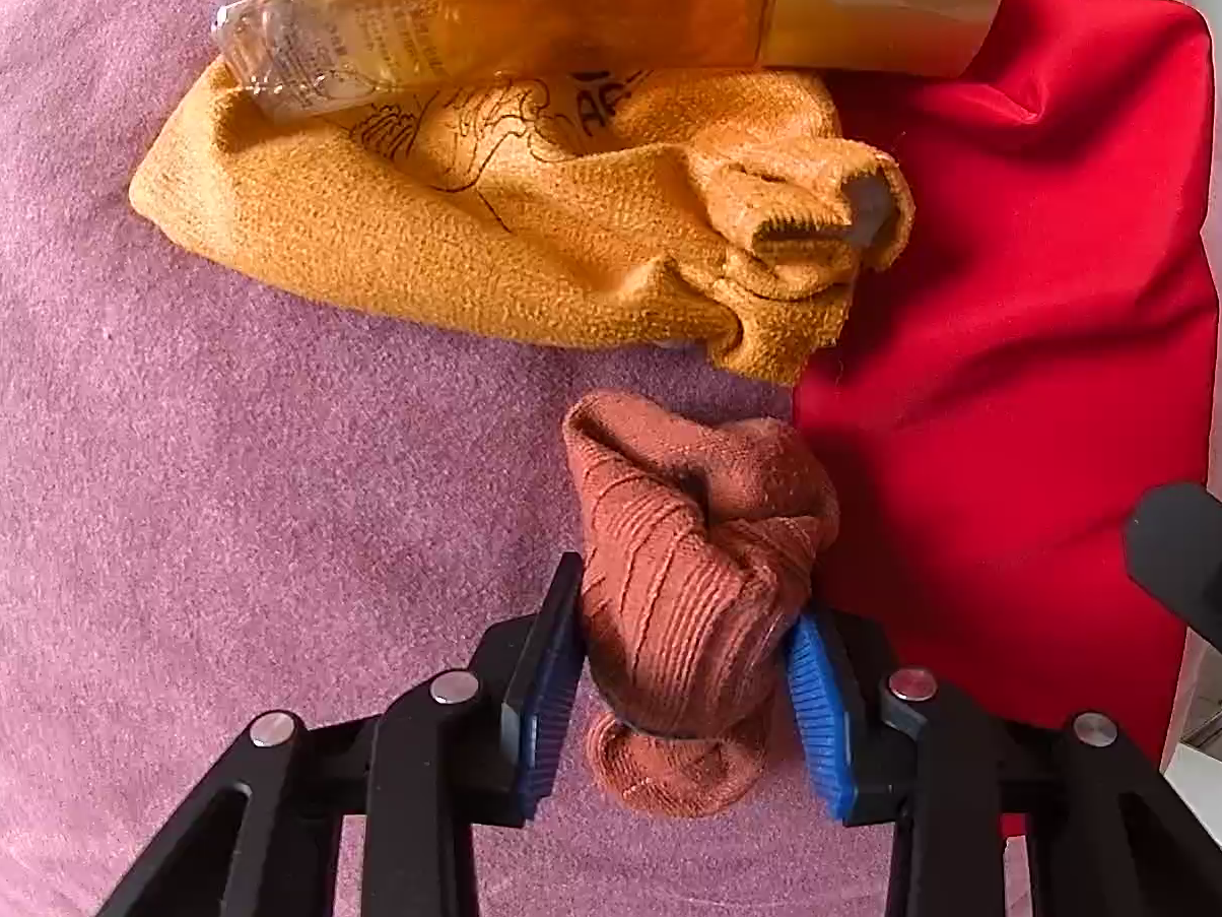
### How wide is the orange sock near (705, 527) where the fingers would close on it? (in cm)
approx. 3.7 centimetres

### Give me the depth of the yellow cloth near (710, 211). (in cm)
approx. 8.0 centimetres

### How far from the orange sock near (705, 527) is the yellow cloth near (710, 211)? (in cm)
approx. 4.6 centimetres

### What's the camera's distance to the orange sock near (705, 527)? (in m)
approx. 0.095 metres

